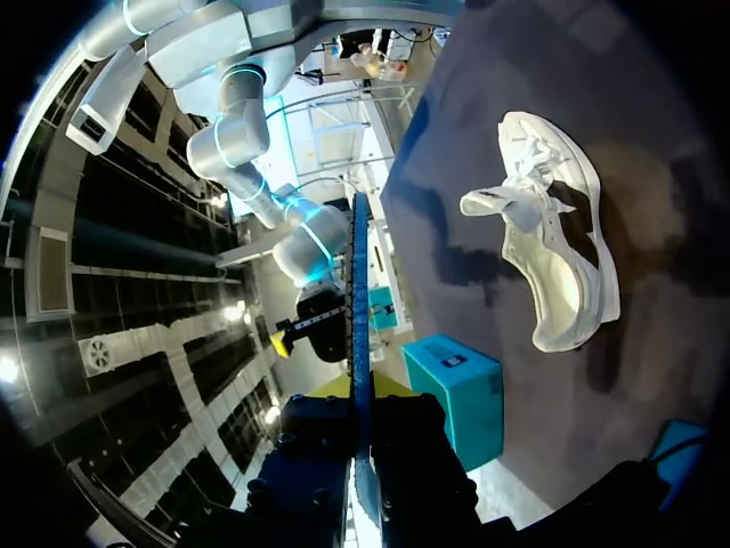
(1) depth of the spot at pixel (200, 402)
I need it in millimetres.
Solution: 3718 mm.
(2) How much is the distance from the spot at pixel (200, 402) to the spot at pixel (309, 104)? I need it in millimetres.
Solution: 5728 mm.
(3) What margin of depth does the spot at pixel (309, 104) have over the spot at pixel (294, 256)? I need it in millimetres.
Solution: 2084 mm.
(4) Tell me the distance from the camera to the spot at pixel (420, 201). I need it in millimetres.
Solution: 683 mm.
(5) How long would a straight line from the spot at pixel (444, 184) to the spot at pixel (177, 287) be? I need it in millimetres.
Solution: 5373 mm.
